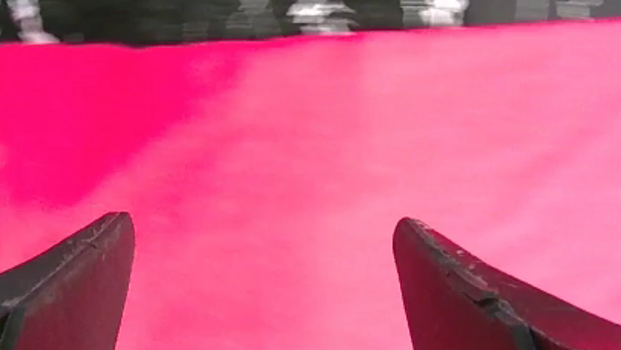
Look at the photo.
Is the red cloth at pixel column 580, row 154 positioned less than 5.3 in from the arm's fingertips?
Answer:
no
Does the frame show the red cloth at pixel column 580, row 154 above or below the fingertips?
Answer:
above
